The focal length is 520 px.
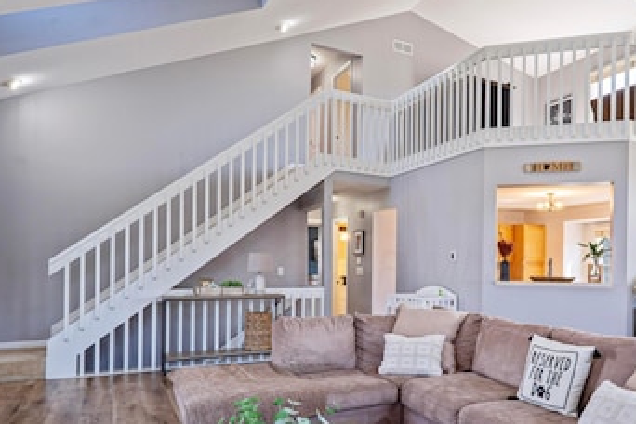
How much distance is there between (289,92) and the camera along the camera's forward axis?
8215mm

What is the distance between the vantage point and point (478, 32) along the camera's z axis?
9290 mm

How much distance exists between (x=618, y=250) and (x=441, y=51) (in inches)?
215

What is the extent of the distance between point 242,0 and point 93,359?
14.9 feet

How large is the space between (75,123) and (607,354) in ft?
22.1

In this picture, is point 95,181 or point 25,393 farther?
point 95,181

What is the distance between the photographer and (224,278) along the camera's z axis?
294 inches

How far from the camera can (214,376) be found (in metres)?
3.74

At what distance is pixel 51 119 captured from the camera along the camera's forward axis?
280 inches

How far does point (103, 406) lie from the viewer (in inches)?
185

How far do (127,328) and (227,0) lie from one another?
3.91m

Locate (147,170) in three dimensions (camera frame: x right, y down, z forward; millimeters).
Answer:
(-2197, -507, 7456)

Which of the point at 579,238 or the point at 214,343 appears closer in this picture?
the point at 214,343

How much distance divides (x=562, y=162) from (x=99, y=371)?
18.6ft

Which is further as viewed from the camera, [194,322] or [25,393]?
[194,322]

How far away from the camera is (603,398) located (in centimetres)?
214

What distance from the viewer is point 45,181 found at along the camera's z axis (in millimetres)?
7017

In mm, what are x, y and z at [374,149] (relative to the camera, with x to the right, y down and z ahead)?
(912, -916, 8018)

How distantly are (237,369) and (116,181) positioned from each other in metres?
4.15

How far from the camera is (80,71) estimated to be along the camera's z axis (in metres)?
6.77

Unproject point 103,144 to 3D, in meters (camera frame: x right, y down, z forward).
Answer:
(-2.68, -0.82, 7.30)

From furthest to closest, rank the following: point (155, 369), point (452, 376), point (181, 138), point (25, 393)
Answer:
point (181, 138) > point (155, 369) > point (25, 393) > point (452, 376)

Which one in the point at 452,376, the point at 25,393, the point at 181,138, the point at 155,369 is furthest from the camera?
the point at 181,138
